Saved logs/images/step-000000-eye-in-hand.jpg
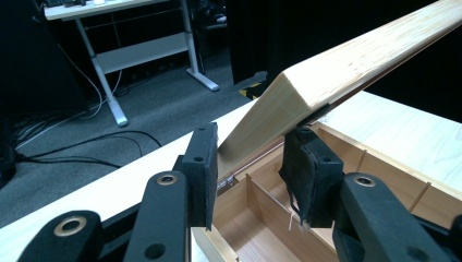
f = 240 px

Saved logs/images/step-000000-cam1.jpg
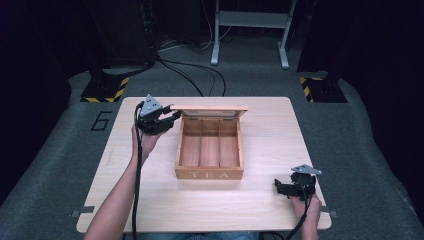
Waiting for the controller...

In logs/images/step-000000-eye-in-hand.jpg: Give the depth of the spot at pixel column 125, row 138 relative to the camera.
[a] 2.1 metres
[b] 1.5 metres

b

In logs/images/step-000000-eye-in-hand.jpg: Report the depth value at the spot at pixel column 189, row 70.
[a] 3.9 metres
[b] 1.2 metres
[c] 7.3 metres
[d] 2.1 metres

d

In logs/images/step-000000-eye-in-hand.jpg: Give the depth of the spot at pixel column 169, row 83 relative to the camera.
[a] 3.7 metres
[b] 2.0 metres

b

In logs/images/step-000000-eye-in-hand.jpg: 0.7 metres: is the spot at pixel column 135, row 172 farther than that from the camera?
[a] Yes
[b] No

b

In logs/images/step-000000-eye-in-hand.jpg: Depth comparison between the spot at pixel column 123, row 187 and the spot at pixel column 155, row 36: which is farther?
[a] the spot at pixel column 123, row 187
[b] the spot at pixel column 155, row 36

b

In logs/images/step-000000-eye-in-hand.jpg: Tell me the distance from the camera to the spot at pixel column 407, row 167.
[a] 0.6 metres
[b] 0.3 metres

b

